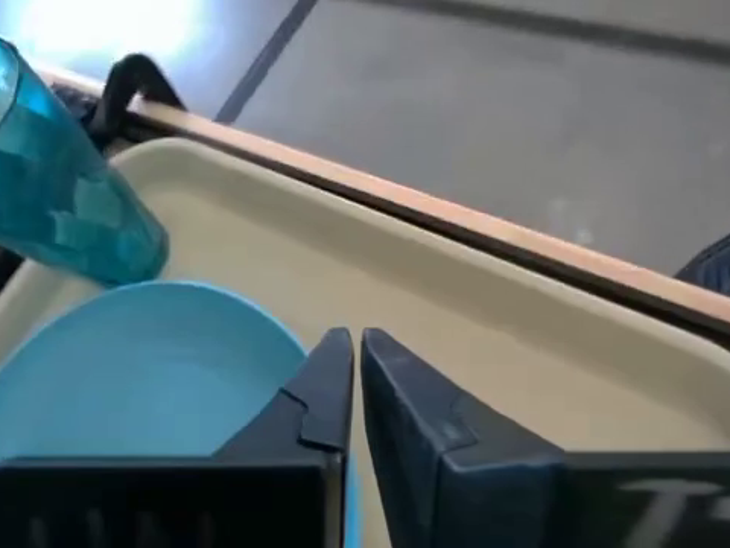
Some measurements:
(1) Taking 5.5 in as the threshold, is the point at (574, 423) beyond it from the camera? Reply YES or NO.
Solution: YES
(2) Please estimate how far the point at (19, 245) lies from the point at (575, 347). Measure in inches. Digits only.
Solution: 12.3
(3) Is the point at (568, 215) nearer the camera than the point at (19, 245), or is it the reverse?
Solution: point at (19, 245)
